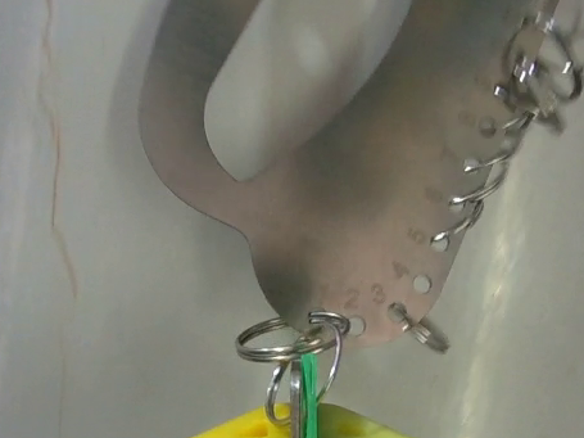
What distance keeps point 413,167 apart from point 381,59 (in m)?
0.03

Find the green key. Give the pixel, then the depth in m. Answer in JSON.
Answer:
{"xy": [308, 412], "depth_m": 0.070}

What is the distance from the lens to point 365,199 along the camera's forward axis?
0.408ft

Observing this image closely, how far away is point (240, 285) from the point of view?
12.8cm

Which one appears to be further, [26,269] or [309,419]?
[26,269]

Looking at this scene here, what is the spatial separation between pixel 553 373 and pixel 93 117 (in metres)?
0.14

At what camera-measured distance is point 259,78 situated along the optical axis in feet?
0.43

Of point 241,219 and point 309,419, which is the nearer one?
point 309,419

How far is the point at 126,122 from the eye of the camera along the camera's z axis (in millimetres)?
126

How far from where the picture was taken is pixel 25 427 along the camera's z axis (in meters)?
0.12

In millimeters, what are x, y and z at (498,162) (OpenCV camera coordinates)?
(54, -15, 132)

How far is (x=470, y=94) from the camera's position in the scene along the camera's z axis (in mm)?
127

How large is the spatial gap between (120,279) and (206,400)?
0.04 meters

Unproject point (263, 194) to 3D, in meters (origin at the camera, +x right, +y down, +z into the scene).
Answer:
(-0.007, -0.006, 0.123)

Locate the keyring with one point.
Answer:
(286, 353)

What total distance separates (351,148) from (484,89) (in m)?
0.04

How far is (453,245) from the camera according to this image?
0.428 ft

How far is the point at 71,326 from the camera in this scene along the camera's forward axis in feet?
0.40
